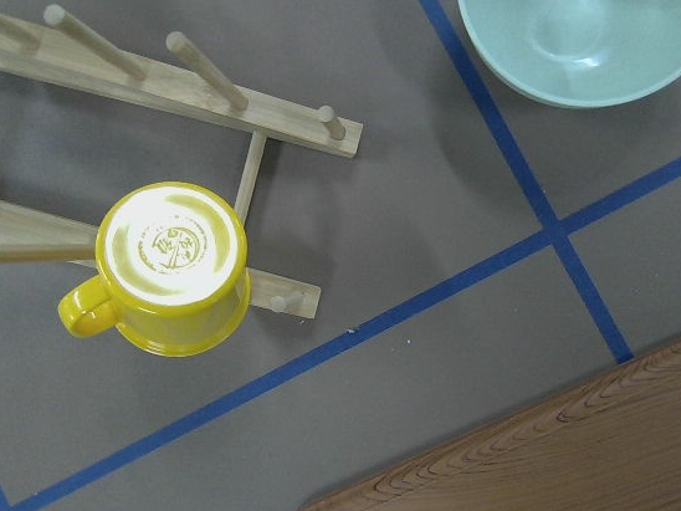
<question>From where this photo was taken, how far away is the point at (275, 337)?</question>
<answer>37 centimetres.</answer>
<question>Check: the point at (260, 209) nearer than 17 centimetres to camera? (Y/N)</question>
<answer>N.</answer>
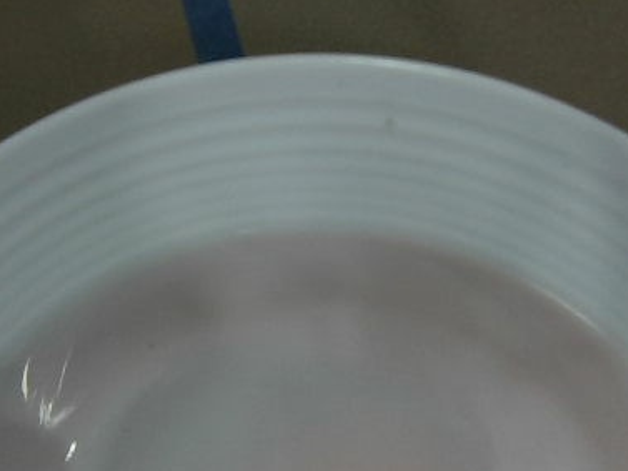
<question>From where this photo was taken, how far away is the point at (222, 460)?</question>
<answer>17 centimetres.</answer>
<question>Check: the point at (325, 340) nearer than 6.9 centimetres to camera? (Y/N)</question>
<answer>N.</answer>
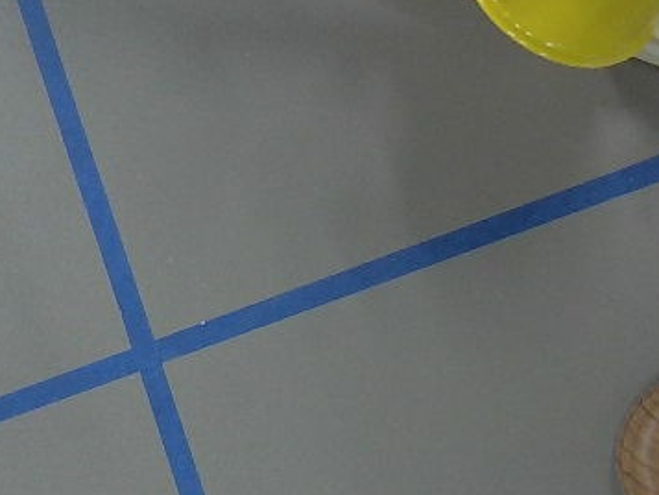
<question>From where this photo was taken, how far away is the point at (168, 50)?</question>
<answer>37 centimetres.</answer>
<question>Check: the point at (388, 468) nearer than 60 centimetres to camera? (Y/N)</question>
<answer>Y.</answer>
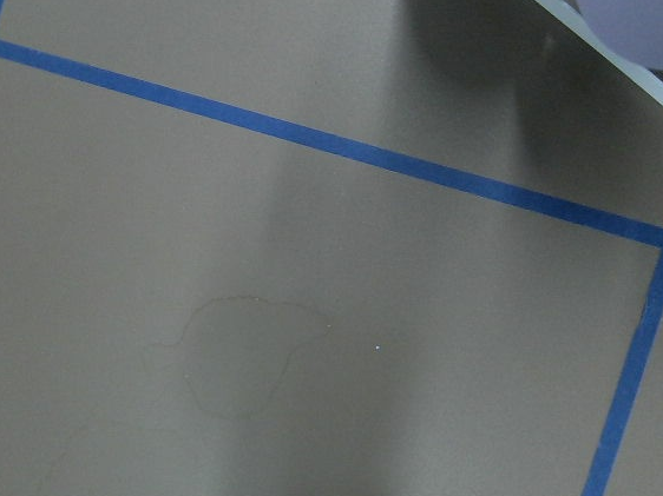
<question>From where this photo was taken, how far away is the point at (109, 257)?</question>
<answer>31 centimetres.</answer>
<question>Check: the point at (158, 81) nearer than 50 centimetres to camera? (Y/N)</question>
<answer>Y.</answer>
